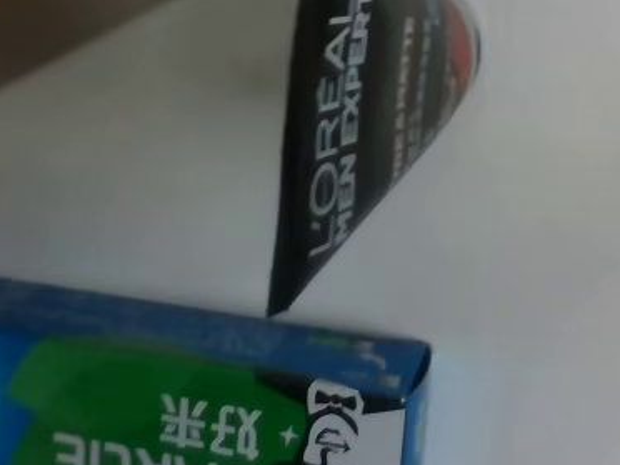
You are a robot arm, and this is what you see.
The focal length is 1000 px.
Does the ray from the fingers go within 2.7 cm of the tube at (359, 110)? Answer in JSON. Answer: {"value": true}
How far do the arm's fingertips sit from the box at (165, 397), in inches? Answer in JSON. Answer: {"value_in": 7.9}
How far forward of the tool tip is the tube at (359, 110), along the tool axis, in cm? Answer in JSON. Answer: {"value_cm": 9.3}
